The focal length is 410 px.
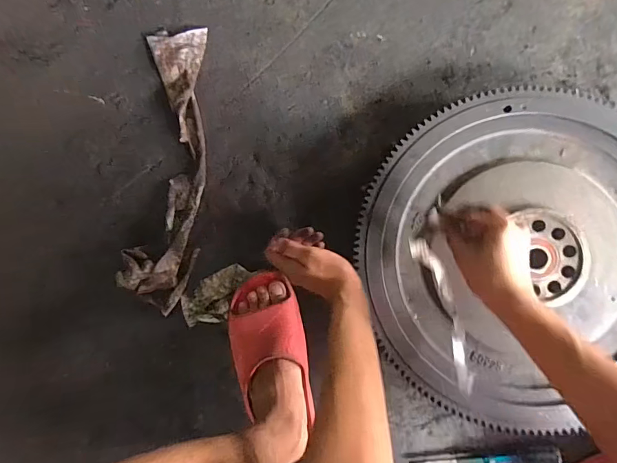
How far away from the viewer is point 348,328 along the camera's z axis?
46.7 centimetres

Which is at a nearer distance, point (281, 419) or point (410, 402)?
point (281, 419)

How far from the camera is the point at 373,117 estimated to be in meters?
0.666

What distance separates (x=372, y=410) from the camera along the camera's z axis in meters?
0.407

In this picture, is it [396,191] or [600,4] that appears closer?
[396,191]

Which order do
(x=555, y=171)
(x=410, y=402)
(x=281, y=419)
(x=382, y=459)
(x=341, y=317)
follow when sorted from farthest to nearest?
(x=410, y=402) > (x=555, y=171) > (x=281, y=419) > (x=341, y=317) > (x=382, y=459)

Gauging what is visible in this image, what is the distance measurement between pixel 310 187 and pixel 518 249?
1.033 feet

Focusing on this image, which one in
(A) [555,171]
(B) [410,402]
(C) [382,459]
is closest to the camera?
(C) [382,459]

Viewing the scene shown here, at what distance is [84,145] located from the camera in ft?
2.135

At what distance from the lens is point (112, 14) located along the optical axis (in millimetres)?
662

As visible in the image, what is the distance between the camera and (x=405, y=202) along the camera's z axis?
2.016 ft

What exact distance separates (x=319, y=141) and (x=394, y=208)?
0.164 m

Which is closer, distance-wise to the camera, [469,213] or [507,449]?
[469,213]

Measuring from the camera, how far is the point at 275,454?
18.92 inches

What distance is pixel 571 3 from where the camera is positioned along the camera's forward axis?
0.673 metres

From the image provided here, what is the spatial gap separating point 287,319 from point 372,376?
19.6 centimetres

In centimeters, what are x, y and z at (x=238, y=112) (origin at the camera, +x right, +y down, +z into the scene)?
(-11.5, -19.4, 66.6)

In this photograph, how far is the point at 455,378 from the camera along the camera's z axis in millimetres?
583

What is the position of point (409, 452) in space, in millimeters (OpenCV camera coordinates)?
(154, 340, 647)

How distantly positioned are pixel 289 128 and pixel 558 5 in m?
0.459

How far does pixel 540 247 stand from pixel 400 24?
0.401 m

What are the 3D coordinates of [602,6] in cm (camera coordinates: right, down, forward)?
(45.4, -34.9, 67.4)

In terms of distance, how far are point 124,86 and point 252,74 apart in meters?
0.214
